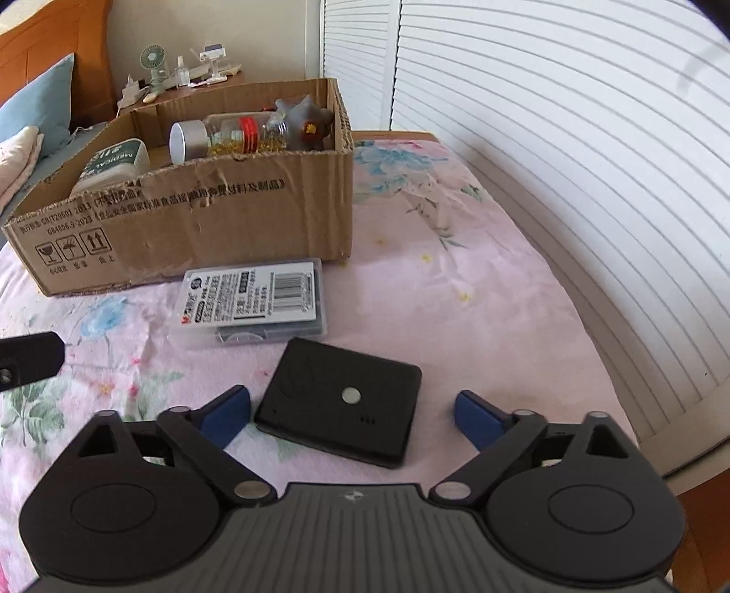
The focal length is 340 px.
Prompt: The surface at column 207, row 548 from the cardboard box at column 205, row 228, distance?
Response: Estimated: 17.0cm.

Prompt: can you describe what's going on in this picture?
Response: a black gripper is reaching over a table covered with a pale pink floral cloth, with a dark, flat squarish object between its fingers. behind that are a flat case with a printed white label and an open brown box holding jars and other bits. white slatted panels stand to the right, and a small fan and a blue cushion are in the background.

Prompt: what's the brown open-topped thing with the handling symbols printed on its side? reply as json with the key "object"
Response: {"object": "cardboard box"}

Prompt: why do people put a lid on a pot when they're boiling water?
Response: it traps heat so the water boils faster.

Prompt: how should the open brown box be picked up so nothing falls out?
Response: keep it level, support the bottom

